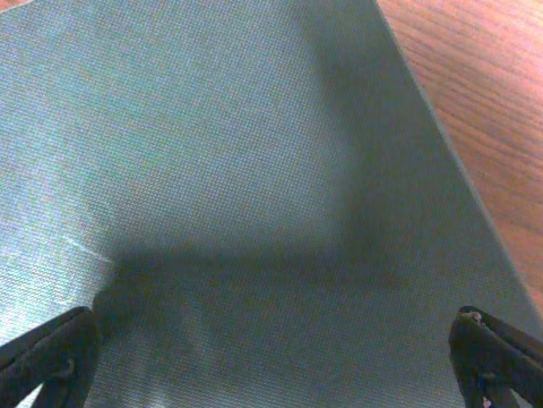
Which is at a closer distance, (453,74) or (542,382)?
(542,382)

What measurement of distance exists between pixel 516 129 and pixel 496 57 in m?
0.044

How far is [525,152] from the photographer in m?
0.209

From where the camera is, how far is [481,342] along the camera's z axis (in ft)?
0.271

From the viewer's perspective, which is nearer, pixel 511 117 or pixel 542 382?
pixel 542 382

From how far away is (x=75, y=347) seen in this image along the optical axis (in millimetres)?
87

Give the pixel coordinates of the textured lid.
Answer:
(205, 194)

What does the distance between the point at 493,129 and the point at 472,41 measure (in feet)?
0.174

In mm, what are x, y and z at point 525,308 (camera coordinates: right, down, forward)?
(132, 54, 190)

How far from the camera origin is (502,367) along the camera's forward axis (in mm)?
74

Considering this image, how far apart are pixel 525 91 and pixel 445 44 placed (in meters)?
0.055

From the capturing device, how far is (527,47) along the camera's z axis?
8.45 inches

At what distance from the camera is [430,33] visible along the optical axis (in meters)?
0.208

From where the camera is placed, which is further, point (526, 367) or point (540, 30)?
point (540, 30)

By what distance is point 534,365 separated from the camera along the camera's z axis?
0.067m

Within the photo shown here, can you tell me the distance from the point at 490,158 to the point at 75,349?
216mm

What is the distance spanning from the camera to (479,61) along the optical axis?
0.210m

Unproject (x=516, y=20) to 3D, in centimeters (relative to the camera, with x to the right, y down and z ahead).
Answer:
(14.5, -10.8, 21.5)
